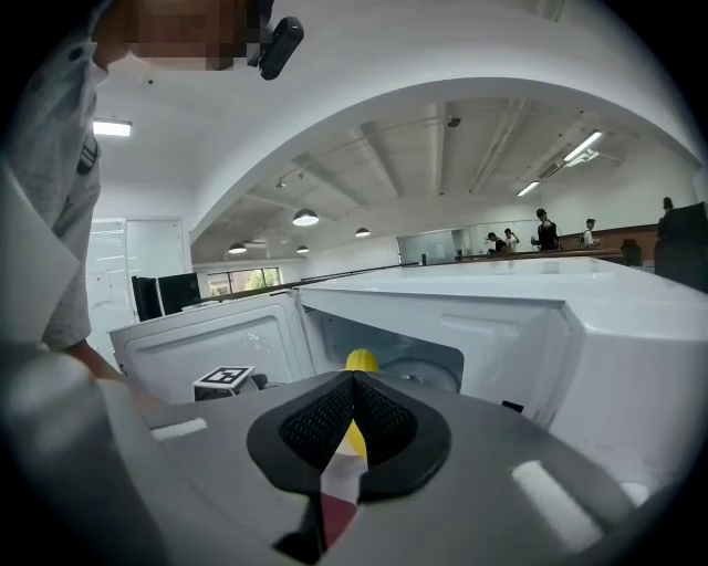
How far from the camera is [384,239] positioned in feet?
17.477

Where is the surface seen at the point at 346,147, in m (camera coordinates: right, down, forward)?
(-0.170, -2.613, 2.649)

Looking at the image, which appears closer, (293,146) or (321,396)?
(321,396)

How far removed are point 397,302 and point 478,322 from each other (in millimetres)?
51

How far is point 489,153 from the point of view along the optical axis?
2562 millimetres

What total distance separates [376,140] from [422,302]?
3.783 metres

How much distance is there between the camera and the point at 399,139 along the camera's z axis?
260.2 centimetres

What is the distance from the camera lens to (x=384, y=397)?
0.076m

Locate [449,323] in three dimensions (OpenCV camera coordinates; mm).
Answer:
(49, 20, 80)

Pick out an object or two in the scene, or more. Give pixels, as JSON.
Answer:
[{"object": "corn", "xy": [361, 360]}]

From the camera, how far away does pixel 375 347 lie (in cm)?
41.3

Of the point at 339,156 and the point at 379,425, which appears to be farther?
the point at 339,156

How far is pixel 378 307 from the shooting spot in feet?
0.407

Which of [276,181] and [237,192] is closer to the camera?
[237,192]

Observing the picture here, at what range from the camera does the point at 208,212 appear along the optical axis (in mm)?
1747

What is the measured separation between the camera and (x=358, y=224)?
545.5 cm

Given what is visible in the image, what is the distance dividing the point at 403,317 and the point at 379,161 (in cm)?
418.7

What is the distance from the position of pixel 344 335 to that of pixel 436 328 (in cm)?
29.7
